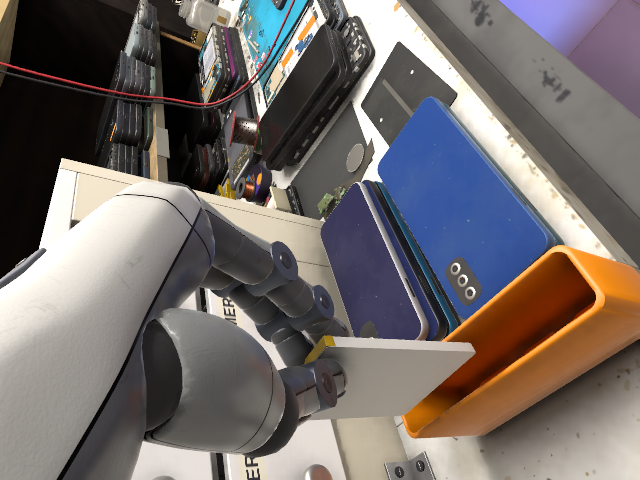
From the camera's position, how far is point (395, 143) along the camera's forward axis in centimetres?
38.2

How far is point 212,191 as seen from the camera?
2.555 feet

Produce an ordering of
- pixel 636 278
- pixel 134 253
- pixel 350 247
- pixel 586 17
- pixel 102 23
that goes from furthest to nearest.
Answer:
pixel 586 17 > pixel 102 23 > pixel 350 247 > pixel 636 278 > pixel 134 253

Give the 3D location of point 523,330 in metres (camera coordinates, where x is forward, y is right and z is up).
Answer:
(0.262, 0.112, -0.050)

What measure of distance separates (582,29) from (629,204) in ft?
3.259

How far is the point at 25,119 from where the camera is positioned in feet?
2.881

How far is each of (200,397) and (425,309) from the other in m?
0.241

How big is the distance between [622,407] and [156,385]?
0.229 meters

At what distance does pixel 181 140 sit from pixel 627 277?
96.6 cm

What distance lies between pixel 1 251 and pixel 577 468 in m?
0.735

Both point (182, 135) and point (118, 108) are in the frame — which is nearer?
point (118, 108)

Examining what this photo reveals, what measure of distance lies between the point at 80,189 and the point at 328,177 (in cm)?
23.6

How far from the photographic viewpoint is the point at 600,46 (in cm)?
108.3

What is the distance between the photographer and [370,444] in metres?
0.327

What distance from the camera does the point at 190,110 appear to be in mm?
886

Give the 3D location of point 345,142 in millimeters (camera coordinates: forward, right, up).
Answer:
(479, 26, 98)

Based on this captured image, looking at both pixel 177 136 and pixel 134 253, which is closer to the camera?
pixel 134 253

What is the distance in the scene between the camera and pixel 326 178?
498 mm

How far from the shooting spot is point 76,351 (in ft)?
0.252

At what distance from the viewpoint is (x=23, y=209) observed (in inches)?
29.31

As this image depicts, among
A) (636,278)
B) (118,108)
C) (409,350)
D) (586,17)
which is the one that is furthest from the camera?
(586,17)

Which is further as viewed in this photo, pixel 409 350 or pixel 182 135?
pixel 182 135

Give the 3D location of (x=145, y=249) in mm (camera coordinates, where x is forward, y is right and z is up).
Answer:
(105, -38, -2)
